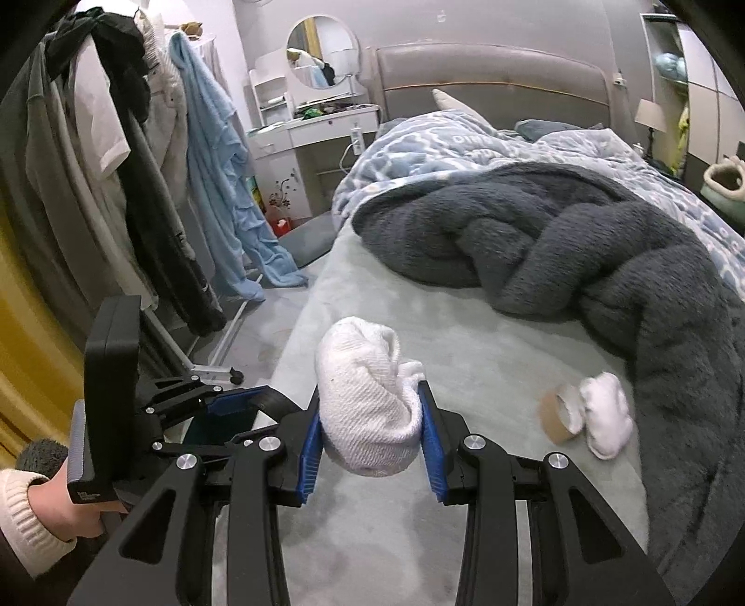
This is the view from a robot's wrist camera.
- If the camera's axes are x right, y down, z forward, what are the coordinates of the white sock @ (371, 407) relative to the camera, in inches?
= (0.0, 1.2, 3.6)
